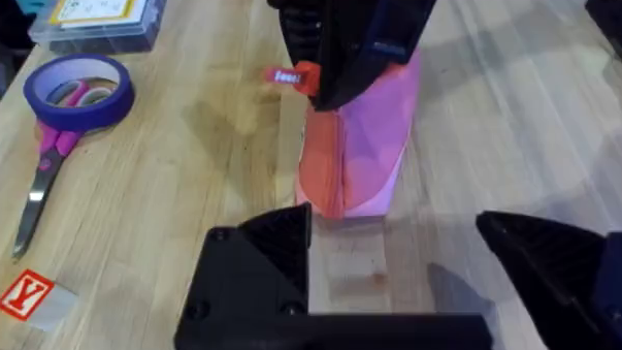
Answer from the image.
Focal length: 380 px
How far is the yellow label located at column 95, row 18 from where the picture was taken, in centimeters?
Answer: 44.3
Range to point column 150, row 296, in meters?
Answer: 0.291
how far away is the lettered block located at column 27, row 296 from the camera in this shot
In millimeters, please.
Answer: 264
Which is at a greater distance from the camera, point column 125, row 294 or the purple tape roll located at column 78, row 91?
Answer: purple tape roll located at column 78, row 91
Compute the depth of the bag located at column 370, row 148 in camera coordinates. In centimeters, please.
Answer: 27.3
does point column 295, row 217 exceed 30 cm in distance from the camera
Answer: Nope
